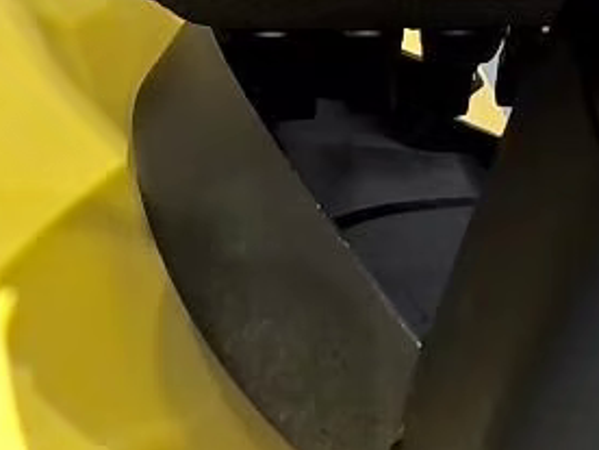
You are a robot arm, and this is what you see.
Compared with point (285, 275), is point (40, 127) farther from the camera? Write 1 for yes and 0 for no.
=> 1
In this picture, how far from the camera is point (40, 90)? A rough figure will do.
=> Somewhere near 17 cm.
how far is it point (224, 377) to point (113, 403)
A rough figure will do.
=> About 3 cm apart.
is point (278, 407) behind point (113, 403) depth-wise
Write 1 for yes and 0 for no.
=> 0
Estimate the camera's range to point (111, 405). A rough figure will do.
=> Approximately 16 cm.
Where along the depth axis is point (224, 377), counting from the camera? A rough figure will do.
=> 18 cm from the camera.
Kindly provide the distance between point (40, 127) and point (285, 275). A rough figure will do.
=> Around 8 cm.
